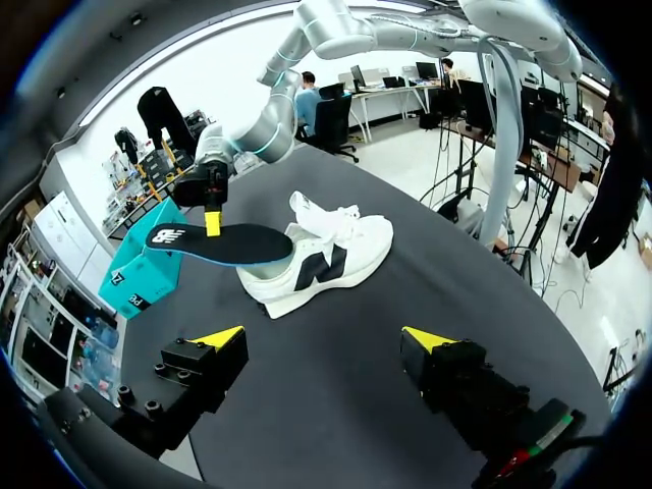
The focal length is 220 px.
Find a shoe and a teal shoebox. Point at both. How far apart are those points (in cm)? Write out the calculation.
Shoe: pixel (342, 247), depth ≈ 35.6 cm
Teal shoebox: pixel (144, 274), depth ≈ 44.4 cm
Difference in the image plane ≈ 54.0 cm
Depth difference = 44.4 - 35.6 = 8.8 cm
Total distance = sqrt(difference in the image plane^2 + depth difference^2) = sqrt(54.0^2 + 8.8^2) = 54.7 cm
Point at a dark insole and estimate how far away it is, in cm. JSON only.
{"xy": [246, 245], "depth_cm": 31.4}
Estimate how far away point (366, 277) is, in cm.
37.2
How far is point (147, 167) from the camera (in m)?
1.97
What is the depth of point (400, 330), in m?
0.29
